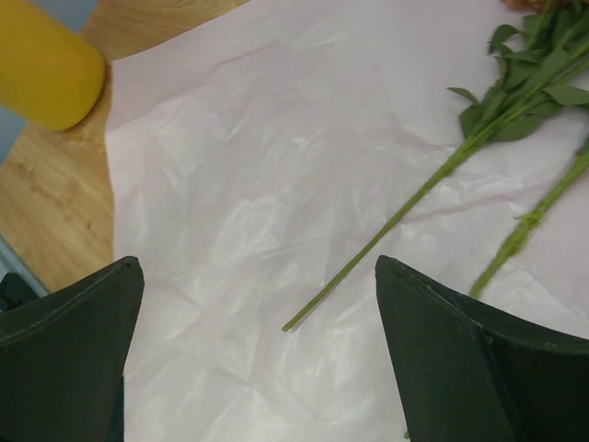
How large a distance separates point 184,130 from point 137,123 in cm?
5.3

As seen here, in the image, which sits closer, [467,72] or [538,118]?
[538,118]

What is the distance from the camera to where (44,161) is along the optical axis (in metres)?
0.479

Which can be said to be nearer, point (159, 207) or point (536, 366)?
point (536, 366)

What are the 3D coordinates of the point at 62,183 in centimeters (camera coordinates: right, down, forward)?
(-28.3, -4.5, 45.5)

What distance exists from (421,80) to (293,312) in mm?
212

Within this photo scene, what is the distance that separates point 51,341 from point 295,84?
327mm

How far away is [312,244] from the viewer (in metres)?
0.322

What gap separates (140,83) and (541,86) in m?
0.372

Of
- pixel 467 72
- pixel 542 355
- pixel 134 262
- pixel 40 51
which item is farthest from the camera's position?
pixel 40 51

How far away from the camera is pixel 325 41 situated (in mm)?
366

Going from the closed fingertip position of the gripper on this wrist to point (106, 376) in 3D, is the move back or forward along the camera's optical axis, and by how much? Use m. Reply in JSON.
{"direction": "back", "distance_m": 0.037}

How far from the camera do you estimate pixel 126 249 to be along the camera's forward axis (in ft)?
1.205

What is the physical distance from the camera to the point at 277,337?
12.37 inches

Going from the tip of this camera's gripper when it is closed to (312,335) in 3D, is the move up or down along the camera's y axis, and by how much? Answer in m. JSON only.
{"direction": "down", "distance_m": 0.071}

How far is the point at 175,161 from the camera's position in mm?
379

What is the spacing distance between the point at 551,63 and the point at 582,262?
0.131 m

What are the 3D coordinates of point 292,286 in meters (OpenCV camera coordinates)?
(-0.002, 0.053, 0.319)

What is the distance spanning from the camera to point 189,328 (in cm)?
34.0

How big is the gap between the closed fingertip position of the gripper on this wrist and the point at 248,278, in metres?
0.189

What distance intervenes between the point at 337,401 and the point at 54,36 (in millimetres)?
458

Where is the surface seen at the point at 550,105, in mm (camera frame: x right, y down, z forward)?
(169, -76, 274)

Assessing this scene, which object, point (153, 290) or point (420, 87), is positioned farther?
point (153, 290)

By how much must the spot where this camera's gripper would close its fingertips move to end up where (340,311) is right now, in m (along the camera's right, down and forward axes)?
(0.054, 0.051, 0.154)

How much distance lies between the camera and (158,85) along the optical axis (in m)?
0.416

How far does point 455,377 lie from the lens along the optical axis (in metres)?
0.091

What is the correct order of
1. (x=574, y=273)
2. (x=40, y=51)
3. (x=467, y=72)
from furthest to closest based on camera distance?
(x=40, y=51), (x=467, y=72), (x=574, y=273)
